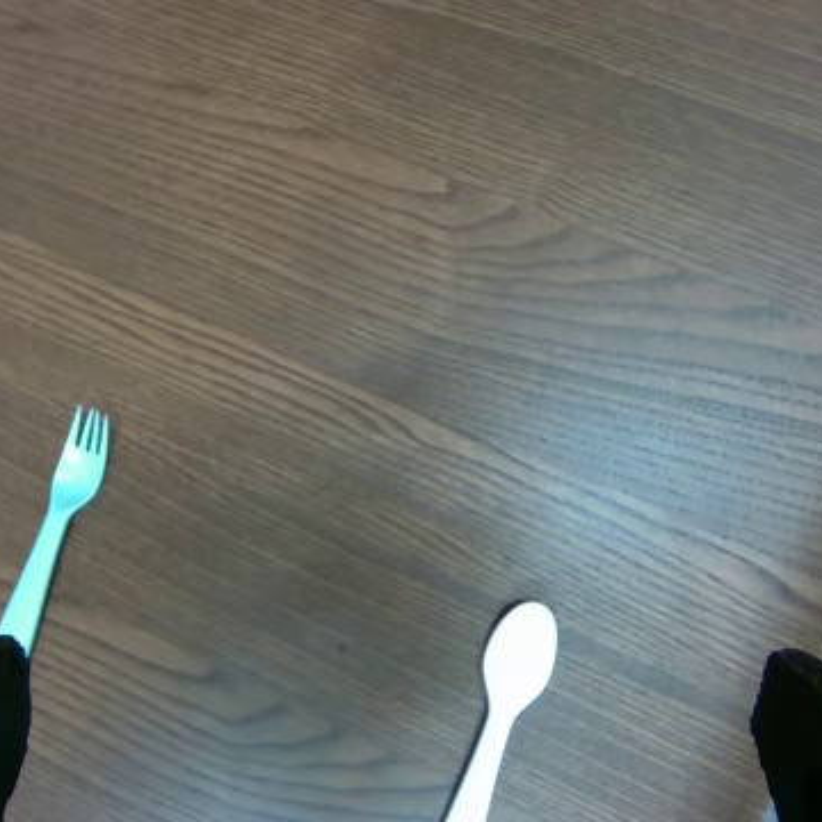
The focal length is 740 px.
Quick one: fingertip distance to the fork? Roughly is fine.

13 inches

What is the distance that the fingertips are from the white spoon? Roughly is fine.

11 inches

